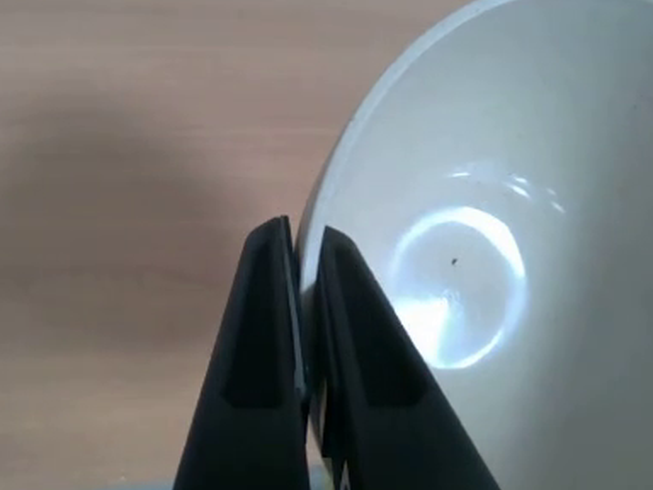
So how far away from us is the surface at 488,62 in this picture (centimeters)?

14.0

What is the distance between the camera and the surface at 283,12 (centimeters)?

38.5

Which is the closer of the two, the surface at 618,213 or the surface at 67,60?

surface at 618,213

Need depth of the surface at 194,254 from the camera. I need it in centimeters.

33.1

camera to the surface at 220,16 distance pls
I need it in centimeters.

37.7

At what distance from the camera does the surface at 176,198 appear (centimeters)?

34.2

Based on this photo, what's the distance between the surface at 283,12 and the surface at 176,198 (centimeters)?

15.0

